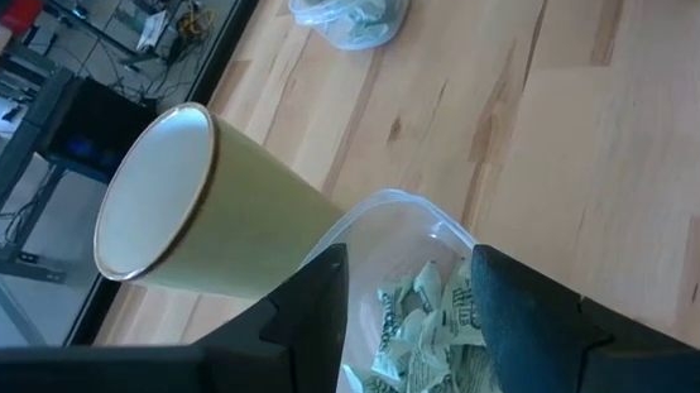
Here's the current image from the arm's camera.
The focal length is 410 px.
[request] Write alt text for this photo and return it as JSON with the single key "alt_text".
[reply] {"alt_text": "A gripper over a clear plastic container of wrapped items, beside a pale cup on a wooden table."}
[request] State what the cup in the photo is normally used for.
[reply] It is normally used for holding drinks.
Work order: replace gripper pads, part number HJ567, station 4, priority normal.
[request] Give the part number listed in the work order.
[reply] The part number is HJ567.
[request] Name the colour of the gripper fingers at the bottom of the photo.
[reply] Black
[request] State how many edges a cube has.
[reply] A cube has 12 edges.
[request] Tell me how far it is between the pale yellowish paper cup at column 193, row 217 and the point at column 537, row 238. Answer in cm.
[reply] 16.2
